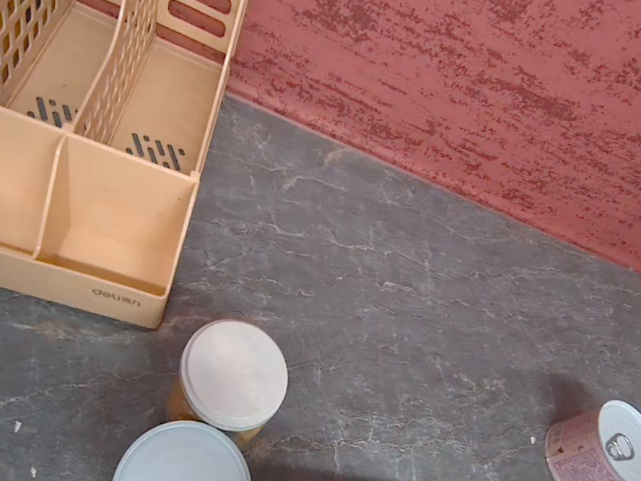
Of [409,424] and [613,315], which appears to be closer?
[409,424]

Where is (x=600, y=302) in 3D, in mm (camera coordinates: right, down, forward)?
(356, 78, 617)

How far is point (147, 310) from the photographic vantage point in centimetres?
33.5

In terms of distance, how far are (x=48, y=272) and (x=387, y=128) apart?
411 mm

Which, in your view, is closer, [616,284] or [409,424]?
[409,424]

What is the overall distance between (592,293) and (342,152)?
362mm

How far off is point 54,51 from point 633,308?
0.72 meters

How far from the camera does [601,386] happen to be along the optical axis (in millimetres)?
530

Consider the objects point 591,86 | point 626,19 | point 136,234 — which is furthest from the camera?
point 591,86

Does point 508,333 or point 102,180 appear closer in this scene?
point 102,180

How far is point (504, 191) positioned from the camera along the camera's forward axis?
65.3 cm

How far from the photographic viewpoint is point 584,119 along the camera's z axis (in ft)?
1.88

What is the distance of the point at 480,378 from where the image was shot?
1.522 ft

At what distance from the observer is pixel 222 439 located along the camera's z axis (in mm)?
273

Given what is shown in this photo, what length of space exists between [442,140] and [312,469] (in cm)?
40.4

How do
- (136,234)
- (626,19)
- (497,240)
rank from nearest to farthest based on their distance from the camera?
(136,234) < (626,19) < (497,240)

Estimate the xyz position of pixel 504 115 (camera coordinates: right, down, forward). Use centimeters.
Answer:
(20.8, -12.8, 57.9)

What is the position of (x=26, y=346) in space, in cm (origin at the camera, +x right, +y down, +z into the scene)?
(-19.7, 6.8, 31.8)

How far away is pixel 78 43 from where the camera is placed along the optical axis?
1.621 feet

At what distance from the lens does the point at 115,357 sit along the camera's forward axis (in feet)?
1.10

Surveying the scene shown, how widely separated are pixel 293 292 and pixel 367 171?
0.651ft

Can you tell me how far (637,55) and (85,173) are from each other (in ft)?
1.72

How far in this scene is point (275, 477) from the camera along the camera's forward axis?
13.06 inches
